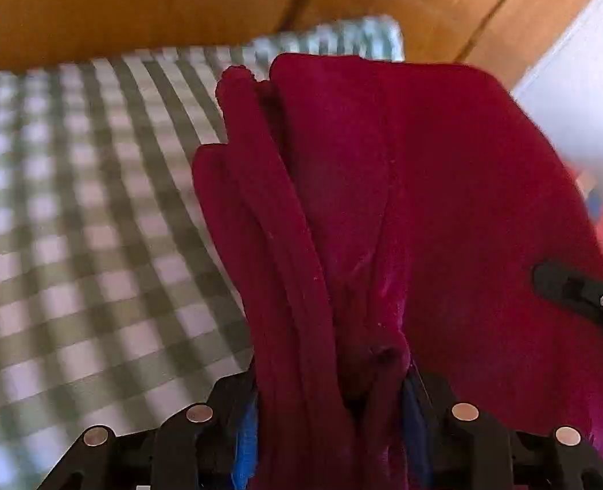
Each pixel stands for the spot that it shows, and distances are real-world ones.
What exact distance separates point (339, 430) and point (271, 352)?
0.030 metres

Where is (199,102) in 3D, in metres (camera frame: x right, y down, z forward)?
(-0.067, -0.092, 0.213)

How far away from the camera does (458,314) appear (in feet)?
0.416

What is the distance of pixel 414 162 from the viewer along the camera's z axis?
0.152 m

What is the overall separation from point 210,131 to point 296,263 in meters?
0.133

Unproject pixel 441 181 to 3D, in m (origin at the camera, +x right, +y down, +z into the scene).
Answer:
(0.062, -0.029, 0.150)

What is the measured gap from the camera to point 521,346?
12.0 cm

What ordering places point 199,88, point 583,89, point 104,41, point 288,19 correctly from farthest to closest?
point 583,89
point 288,19
point 104,41
point 199,88

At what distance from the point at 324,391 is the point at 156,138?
156 mm

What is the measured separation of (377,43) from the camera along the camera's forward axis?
437 mm

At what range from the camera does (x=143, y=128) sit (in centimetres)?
17.9

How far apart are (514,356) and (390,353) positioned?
6.4 cm

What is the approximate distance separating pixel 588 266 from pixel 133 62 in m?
0.304

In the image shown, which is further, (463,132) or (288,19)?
(288,19)

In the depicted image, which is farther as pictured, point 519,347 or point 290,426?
point 519,347

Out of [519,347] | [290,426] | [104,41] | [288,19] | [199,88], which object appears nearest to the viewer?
[290,426]

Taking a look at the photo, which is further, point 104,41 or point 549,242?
point 104,41

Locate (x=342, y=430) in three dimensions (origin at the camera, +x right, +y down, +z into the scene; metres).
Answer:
(0.011, 0.052, 0.090)

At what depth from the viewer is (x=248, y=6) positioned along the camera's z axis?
345 millimetres

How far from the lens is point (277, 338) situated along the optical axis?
3.88 inches

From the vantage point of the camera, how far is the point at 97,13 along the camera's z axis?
0.825 feet

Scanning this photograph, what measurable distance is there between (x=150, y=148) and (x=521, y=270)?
0.626ft

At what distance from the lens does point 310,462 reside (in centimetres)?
8.8
